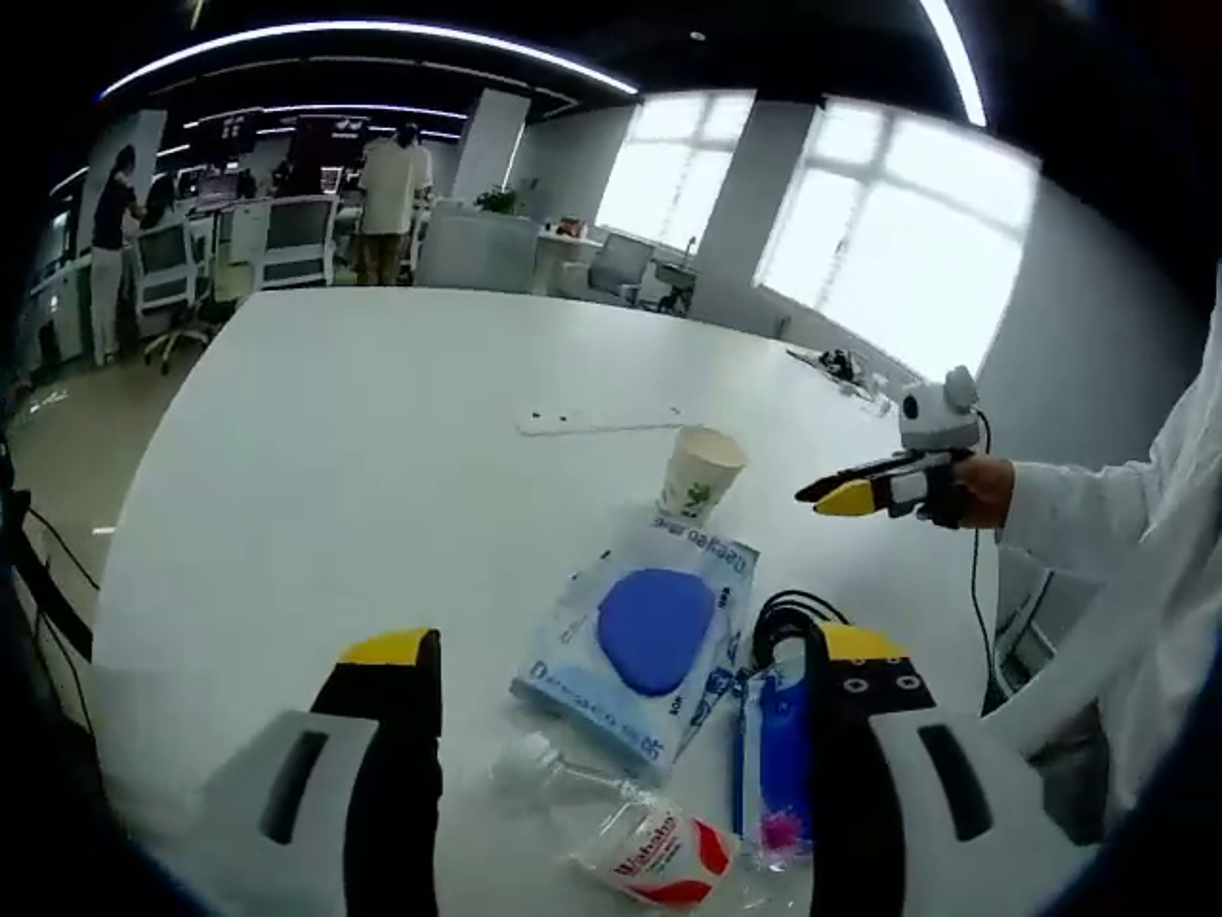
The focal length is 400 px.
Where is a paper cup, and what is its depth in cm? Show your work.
Pixel: (707, 459)
Opposite edges: (670, 464), (729, 484)
Size in pixels = sqrt((729 - 670)^2 + (484 - 464)^2) = 62 px
Real size ≈ 5.6 cm
Distance = focal length * real size / size in pixels = 400 * 5.6 / 62 = 36.1 cm
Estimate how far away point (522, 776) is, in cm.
13.1
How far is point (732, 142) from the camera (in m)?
2.647
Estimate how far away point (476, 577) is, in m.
0.260
